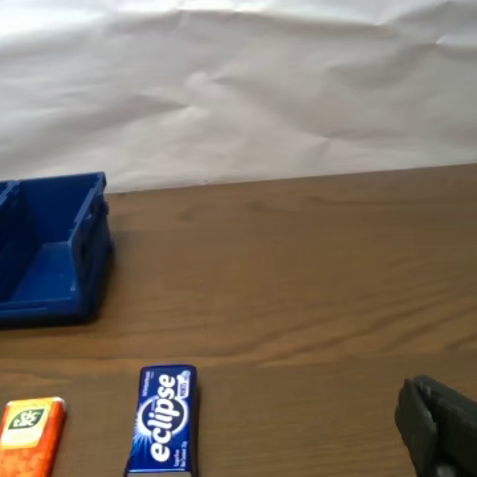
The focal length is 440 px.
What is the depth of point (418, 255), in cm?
43.5
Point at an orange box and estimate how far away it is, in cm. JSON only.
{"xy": [21, 457], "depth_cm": 25.4}
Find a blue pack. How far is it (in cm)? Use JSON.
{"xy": [163, 455], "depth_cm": 24.3}
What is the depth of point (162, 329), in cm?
36.7
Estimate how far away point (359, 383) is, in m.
0.30
